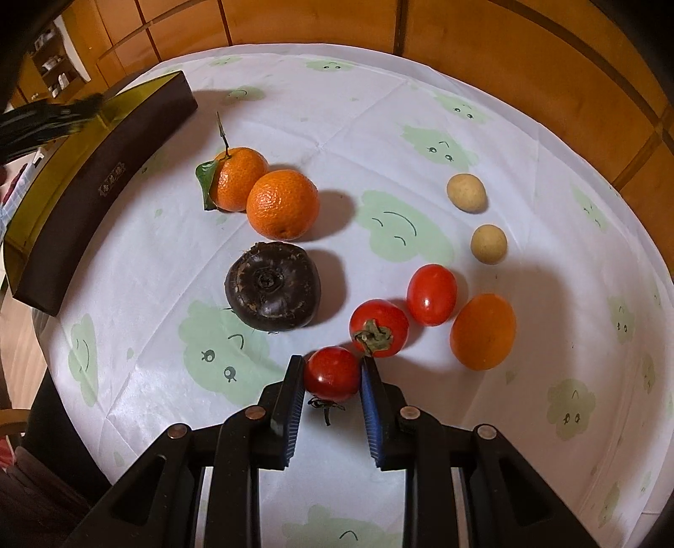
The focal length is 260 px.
Prompt: Can you tell how far point 404,196 is from the camera, in centimeters?
Response: 15.9 centimeters

Prompt: Is there an orange oval fruit in view? Reply YES or NO.
Response: YES

Prompt: please estimate depth for the red cherry tomato seen at 332,373
(Unit: centimeters)
If it isn't there, say "None".
Response: 10.6 centimeters

